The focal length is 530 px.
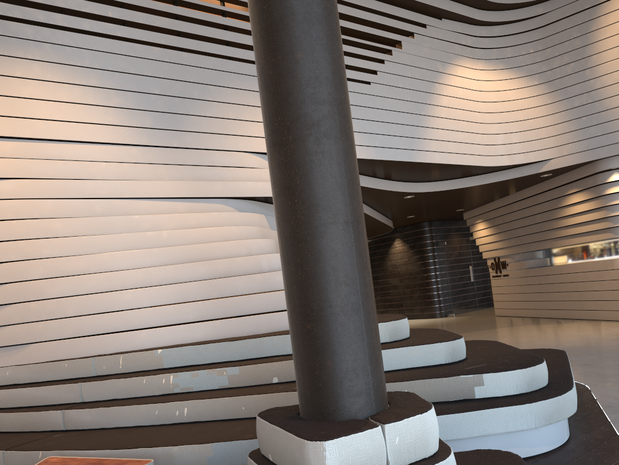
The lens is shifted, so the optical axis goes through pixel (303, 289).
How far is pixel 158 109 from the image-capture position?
5466mm

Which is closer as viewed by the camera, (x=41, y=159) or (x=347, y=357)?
(x=347, y=357)

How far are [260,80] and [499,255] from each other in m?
11.5

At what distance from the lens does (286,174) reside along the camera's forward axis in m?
2.13

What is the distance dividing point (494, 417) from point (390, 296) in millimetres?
12837

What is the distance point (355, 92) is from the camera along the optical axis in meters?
7.14

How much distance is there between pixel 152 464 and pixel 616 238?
933cm

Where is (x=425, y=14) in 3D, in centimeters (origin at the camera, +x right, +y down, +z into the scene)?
(189, -426, 824)

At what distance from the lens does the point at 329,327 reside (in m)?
2.08

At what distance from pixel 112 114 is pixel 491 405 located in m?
4.30

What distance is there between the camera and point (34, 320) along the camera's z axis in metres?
4.60

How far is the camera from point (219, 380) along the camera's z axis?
4.10m

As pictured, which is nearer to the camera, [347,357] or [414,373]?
[347,357]

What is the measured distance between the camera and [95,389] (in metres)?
4.28

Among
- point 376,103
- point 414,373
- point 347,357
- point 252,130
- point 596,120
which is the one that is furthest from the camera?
point 596,120

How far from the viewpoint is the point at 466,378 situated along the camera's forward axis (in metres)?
3.50

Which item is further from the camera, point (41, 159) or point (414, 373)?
point (41, 159)

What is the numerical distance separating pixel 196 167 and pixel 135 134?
2.28 feet

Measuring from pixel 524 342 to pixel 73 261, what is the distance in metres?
6.60

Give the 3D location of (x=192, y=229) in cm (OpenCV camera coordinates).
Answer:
(-109, -60, 526)

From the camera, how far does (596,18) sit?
326 inches

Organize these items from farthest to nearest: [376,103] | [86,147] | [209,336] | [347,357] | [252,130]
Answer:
[376,103]
[252,130]
[86,147]
[209,336]
[347,357]

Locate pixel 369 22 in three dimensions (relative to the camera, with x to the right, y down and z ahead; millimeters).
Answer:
(928, -3779, 7522)
